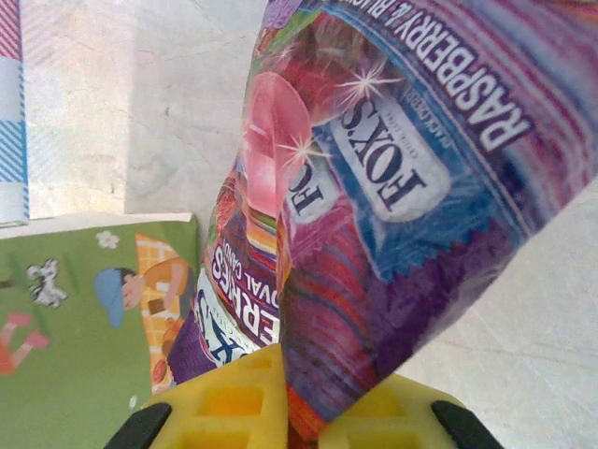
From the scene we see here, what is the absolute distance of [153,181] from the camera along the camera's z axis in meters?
0.330

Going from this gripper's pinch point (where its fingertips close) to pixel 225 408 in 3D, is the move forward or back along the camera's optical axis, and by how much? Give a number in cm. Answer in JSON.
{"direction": "back", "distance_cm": 2.2}

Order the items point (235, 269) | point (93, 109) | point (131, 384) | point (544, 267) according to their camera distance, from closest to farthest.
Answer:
point (235, 269)
point (544, 267)
point (131, 384)
point (93, 109)

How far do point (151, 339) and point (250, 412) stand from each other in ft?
0.641

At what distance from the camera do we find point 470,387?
0.185 meters

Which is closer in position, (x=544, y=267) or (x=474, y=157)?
(x=474, y=157)

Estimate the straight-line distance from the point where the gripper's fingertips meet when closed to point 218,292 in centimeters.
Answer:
4.6

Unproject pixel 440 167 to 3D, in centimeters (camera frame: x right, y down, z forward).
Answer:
(2.3, -0.9, 5.7)

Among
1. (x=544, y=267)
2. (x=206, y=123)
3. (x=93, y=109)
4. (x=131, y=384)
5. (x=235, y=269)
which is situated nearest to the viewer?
(x=235, y=269)

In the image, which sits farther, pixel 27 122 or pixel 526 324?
pixel 27 122

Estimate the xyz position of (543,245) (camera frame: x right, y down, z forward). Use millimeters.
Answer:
(112, 9, 163)

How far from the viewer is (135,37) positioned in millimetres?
329

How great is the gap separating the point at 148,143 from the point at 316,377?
12.47 inches

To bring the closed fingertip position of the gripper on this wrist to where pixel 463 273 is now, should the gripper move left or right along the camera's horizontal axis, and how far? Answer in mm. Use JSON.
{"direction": "right", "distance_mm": 23}

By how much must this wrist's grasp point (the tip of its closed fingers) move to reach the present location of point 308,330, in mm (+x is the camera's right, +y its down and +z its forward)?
(1, -17, -29)

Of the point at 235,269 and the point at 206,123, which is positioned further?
the point at 206,123

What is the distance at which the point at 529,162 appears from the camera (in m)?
0.051

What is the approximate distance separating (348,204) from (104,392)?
0.211 m

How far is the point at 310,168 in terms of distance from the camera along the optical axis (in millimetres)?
73

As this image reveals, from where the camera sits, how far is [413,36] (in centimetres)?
6.6

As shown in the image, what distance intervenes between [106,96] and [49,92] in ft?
0.449

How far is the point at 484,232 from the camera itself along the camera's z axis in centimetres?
5.2

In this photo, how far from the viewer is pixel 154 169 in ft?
1.074

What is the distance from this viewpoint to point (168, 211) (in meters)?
0.320

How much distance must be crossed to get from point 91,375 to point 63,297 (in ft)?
0.150

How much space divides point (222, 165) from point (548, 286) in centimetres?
21.5

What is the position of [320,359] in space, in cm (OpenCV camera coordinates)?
(0.4, 2.2, 6.1)
